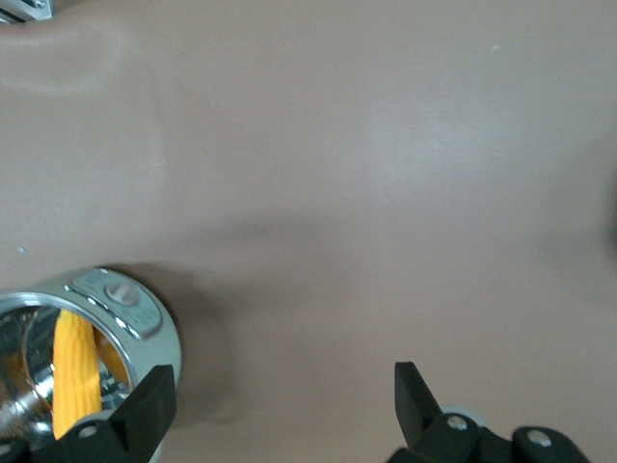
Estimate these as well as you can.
1. Straight-line distance, gripper fingertips to the corn seen at (75, 362)? I need it in millimeters. Tell me briefly.
The corn seen at (75, 362) sits 425 millimetres from the gripper's fingertips.
